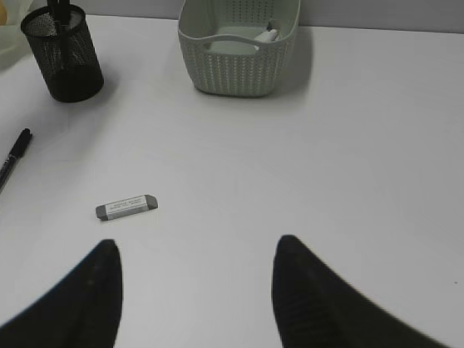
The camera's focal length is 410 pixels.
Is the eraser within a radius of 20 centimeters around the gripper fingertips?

no

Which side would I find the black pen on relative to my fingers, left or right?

left

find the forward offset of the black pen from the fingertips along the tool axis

approximately 35 centimeters

